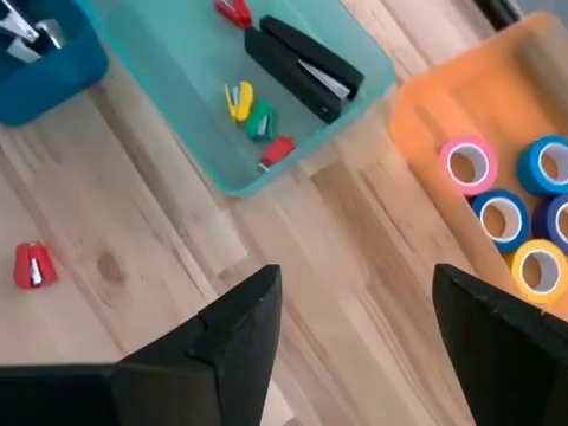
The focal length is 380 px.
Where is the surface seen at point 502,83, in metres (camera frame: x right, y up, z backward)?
(0.241, 0.143, -0.398)

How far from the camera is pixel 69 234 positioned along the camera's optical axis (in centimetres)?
36.6

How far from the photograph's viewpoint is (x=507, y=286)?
335 mm

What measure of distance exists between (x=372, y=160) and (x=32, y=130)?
12.79 inches

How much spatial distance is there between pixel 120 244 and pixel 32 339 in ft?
0.346

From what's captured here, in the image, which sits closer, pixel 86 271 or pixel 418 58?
pixel 86 271

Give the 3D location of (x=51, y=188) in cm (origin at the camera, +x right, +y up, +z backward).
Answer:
(-21.2, 2.2, -37.3)

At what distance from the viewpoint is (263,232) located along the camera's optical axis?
0.371m

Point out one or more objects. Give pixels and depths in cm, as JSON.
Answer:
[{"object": "blue bin", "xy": [12, 59], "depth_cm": 39.1}, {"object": "black stapler", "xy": [301, 69], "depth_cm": 37.0}]

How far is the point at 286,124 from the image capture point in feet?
1.273

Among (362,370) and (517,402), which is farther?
(362,370)

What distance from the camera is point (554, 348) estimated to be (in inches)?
2.23

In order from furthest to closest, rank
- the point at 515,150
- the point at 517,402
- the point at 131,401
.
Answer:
the point at 515,150 > the point at 517,402 > the point at 131,401

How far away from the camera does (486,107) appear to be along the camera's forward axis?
394mm

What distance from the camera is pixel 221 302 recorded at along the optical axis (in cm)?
8.2

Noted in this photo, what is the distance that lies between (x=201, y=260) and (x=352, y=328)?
15.5 cm

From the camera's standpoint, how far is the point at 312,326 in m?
0.358

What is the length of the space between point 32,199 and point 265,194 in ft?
0.690
